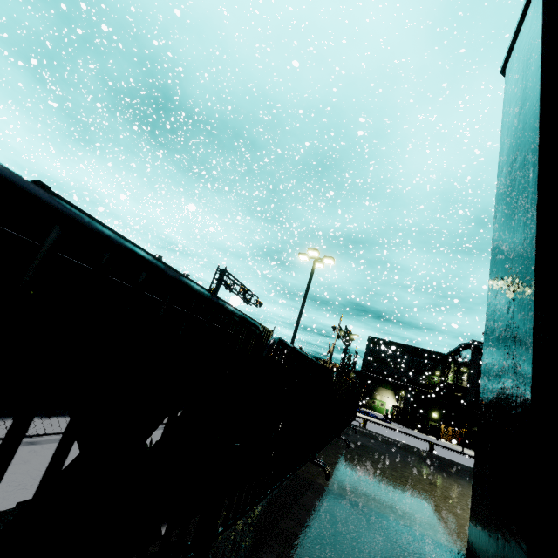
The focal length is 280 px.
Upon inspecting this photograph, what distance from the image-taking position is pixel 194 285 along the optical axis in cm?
75

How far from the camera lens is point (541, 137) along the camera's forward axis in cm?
201

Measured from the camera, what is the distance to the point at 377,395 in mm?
58094

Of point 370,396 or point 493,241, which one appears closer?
point 493,241

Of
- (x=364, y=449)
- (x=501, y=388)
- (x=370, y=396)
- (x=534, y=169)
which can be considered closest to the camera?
(x=501, y=388)

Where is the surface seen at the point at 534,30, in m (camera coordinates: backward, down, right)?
(-2.56, -2.29, 2.35)

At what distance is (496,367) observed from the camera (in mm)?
2039

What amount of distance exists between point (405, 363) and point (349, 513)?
64.2 metres

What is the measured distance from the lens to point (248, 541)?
1.40 meters

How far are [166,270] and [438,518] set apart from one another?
346 cm

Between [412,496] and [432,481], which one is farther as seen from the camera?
[432,481]

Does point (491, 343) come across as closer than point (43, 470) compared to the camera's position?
Yes

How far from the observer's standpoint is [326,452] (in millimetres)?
3701

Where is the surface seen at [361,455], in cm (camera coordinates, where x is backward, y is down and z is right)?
(-422, 267, 125)

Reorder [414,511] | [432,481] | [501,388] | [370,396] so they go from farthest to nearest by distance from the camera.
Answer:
1. [370,396]
2. [432,481]
3. [414,511]
4. [501,388]

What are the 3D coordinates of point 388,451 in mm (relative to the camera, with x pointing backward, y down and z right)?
(-5375, 3317, 2108)

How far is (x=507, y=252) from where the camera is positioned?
223cm

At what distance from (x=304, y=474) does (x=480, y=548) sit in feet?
4.42

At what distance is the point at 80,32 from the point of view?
8.98 metres

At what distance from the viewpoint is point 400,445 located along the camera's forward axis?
6645mm

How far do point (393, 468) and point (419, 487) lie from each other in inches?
24.1

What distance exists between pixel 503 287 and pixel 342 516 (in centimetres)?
211

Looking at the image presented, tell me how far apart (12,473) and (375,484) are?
4.86 metres
